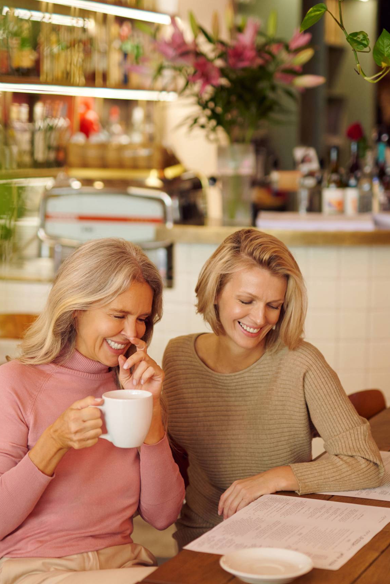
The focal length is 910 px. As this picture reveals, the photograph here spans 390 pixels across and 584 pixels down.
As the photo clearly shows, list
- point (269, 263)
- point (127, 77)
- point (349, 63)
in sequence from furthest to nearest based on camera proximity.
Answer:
1. point (349, 63)
2. point (127, 77)
3. point (269, 263)

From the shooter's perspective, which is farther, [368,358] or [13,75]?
[368,358]

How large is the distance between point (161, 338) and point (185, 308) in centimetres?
19

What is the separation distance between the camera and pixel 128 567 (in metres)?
1.61

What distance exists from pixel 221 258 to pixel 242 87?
203 centimetres

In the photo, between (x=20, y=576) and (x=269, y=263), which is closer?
(x=20, y=576)

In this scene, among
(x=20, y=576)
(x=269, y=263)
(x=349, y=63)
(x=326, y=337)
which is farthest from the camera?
(x=349, y=63)

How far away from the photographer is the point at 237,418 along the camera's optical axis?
1.95 meters

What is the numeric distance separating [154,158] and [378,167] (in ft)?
6.29

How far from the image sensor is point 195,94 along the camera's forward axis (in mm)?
3951

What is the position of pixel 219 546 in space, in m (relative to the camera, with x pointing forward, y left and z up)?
(1.30, -0.04, -0.37)

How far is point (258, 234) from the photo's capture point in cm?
197

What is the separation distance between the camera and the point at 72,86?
5.84m

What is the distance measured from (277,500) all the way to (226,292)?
1.77 ft

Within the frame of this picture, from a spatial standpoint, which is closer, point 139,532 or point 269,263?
point 269,263

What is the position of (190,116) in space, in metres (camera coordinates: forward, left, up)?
(3.93, 0.02, 0.76)

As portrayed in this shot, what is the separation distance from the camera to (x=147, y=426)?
1438mm

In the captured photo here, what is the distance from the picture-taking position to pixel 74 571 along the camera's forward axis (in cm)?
157

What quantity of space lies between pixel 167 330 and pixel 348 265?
85 cm

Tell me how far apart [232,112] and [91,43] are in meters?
2.42

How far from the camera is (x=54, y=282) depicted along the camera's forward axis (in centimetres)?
173

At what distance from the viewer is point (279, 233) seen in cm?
381

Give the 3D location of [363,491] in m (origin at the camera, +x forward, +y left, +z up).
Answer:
(1.64, -0.31, -0.36)
